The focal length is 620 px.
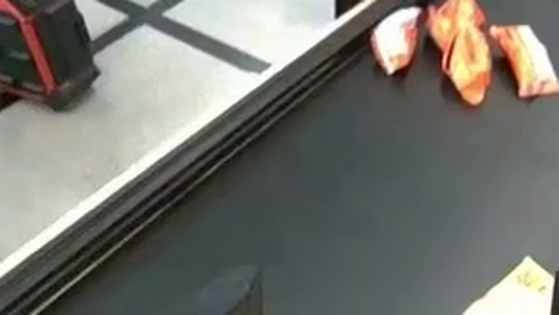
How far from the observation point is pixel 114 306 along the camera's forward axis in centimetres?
37.3

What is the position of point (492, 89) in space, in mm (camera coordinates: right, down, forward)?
(175, -56, 495)

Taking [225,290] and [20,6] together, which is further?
[20,6]

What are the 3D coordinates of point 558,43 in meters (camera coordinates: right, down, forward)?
(0.248, -0.102, 0.534)

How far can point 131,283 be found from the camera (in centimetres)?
38.5

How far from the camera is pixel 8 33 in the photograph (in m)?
1.658

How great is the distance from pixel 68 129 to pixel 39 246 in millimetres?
1456

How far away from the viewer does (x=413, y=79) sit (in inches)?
20.06

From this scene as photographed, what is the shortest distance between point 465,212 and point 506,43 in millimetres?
177

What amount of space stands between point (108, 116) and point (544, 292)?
5.250ft

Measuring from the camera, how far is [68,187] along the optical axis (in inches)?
63.55

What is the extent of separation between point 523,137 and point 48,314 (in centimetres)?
34.3

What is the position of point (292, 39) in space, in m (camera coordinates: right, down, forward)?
(0.050, -0.376, 2.027)

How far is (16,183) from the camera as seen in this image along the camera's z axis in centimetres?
163.2

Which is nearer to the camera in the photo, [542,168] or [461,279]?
[461,279]

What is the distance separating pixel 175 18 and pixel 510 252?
191.1 cm

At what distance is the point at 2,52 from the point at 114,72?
31.7 cm

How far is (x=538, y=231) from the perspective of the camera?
387mm

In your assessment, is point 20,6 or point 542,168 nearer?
point 542,168

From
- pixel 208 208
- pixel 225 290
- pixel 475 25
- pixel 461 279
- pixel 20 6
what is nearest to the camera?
pixel 225 290

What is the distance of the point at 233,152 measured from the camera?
0.458 meters

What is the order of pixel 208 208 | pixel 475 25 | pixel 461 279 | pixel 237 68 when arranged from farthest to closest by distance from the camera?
pixel 237 68 → pixel 475 25 → pixel 208 208 → pixel 461 279

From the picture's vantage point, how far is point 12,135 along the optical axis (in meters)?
1.767
